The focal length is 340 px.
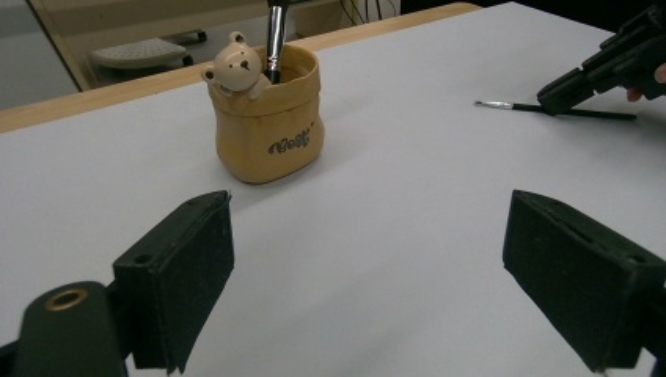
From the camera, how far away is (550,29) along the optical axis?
49.7 cm

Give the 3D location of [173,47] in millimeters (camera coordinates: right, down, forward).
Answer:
(-791, -696, 1674)

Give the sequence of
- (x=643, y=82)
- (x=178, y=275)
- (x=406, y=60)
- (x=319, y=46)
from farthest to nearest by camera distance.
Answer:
(x=319, y=46), (x=406, y=60), (x=643, y=82), (x=178, y=275)

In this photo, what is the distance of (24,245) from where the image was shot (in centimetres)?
22.2

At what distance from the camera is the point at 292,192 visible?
25.6 cm

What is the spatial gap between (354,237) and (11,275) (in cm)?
21.1

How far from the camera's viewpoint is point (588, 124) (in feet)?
1.046

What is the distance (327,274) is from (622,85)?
0.281 meters

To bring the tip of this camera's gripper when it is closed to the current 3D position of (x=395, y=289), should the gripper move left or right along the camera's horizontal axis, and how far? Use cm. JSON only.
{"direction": "right", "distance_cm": 2.6}

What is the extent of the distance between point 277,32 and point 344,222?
14.7 centimetres

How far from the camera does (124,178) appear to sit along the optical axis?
0.880ft

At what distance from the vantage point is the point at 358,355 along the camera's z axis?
17.2cm

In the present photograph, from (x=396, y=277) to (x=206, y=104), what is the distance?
26.0 cm

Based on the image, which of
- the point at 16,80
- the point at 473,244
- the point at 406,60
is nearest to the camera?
the point at 473,244

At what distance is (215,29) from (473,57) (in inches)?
82.42

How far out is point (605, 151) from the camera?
290 millimetres

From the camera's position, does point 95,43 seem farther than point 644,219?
Yes

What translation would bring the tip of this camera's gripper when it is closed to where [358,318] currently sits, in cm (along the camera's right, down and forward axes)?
(0.4, 6.3, 7.3)

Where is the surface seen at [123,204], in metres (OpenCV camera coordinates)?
(-0.154, 0.012, 0.248)

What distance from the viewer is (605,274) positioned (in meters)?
0.064

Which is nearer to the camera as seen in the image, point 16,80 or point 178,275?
point 178,275

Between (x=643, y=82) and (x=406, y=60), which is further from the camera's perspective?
(x=406, y=60)

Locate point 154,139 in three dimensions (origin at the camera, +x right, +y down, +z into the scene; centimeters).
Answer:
(-16.1, -4.5, 30.5)

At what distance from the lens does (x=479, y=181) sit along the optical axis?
10.41 inches

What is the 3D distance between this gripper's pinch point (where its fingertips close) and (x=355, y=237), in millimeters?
115

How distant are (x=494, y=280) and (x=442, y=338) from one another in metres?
0.051

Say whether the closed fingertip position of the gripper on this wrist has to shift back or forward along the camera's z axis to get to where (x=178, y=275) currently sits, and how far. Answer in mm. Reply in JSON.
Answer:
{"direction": "back", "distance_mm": 45}
